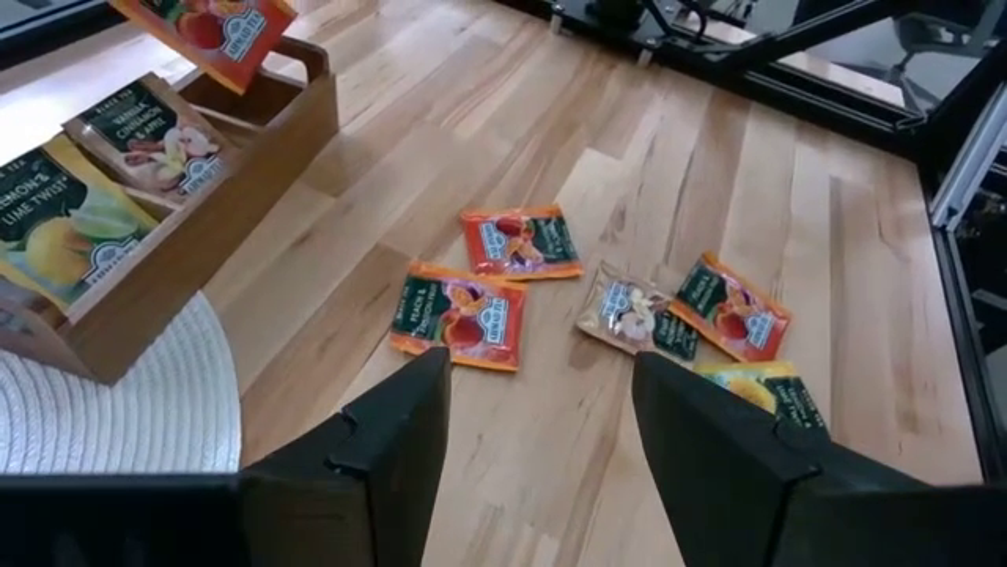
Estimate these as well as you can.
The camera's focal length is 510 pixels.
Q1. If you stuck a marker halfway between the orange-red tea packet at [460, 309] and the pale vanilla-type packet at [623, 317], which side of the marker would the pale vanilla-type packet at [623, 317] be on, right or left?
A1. Right.

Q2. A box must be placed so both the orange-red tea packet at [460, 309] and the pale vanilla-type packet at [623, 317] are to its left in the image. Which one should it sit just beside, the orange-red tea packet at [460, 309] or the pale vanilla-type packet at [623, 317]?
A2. The pale vanilla-type packet.

